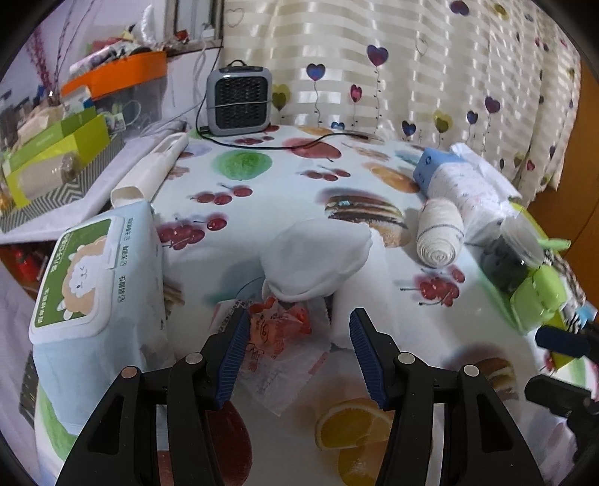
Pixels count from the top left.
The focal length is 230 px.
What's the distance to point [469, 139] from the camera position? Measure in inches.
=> It's about 21 in away.
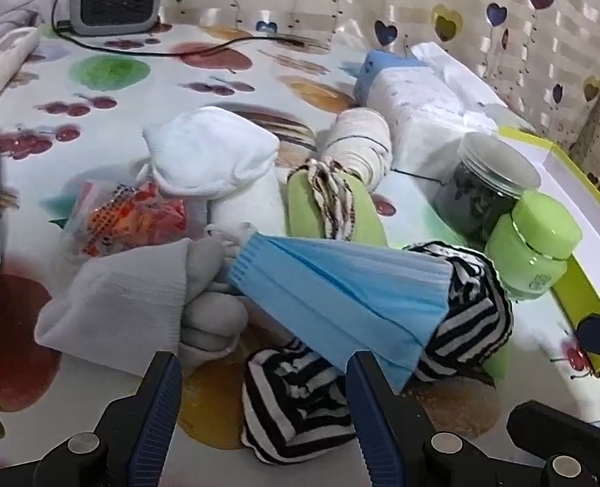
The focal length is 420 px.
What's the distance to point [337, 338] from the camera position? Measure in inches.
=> It's about 6 in away.
